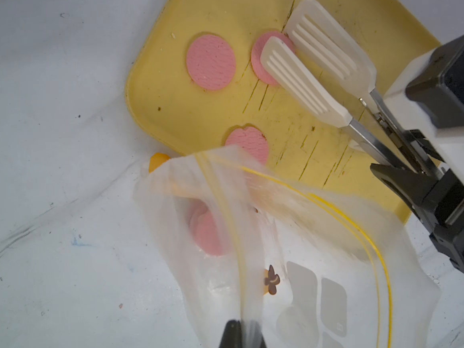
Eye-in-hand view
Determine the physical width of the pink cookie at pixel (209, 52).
4.3 cm
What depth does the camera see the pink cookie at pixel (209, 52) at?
23.1 cm
